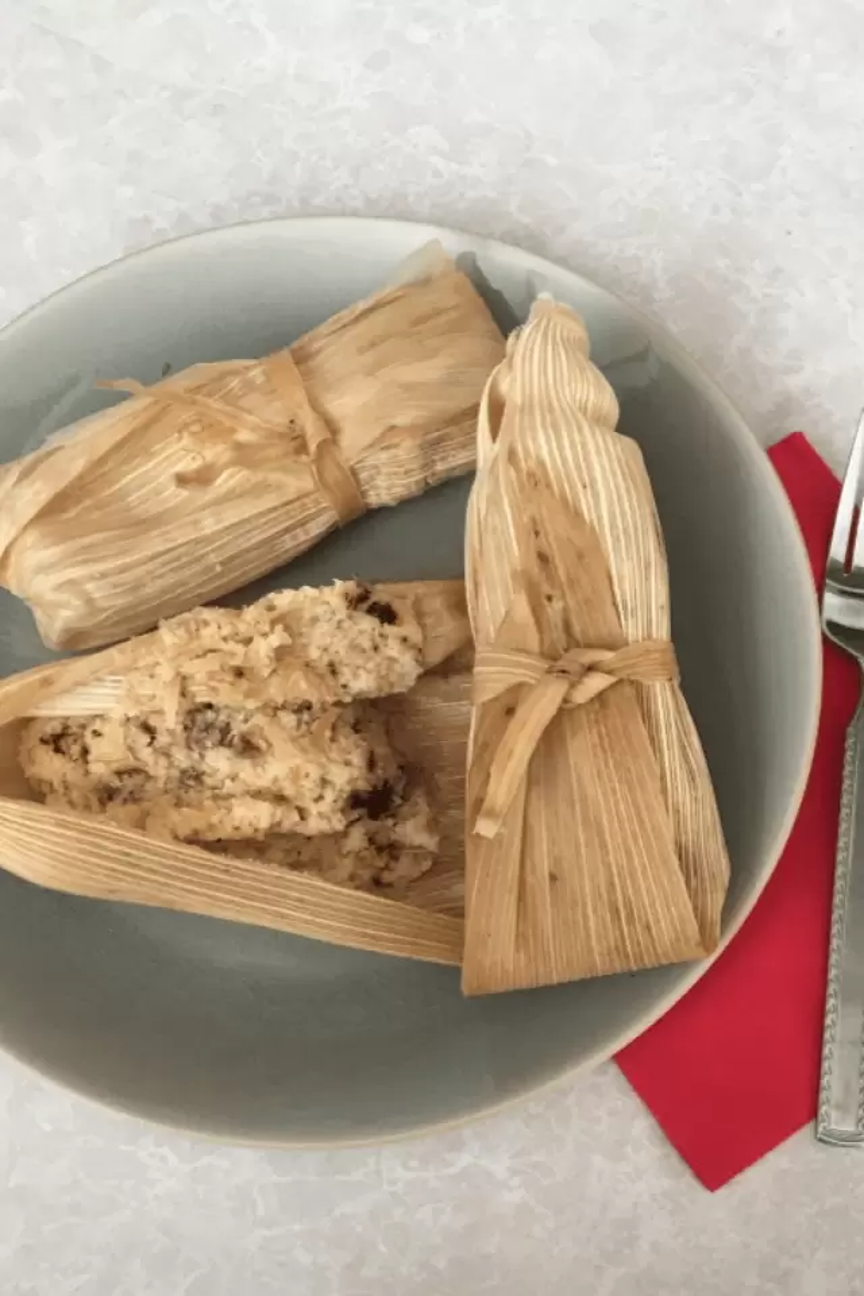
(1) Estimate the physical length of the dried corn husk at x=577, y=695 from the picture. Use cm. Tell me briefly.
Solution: In real life, the dried corn husk at x=577, y=695 is about 16.5 centimetres long.
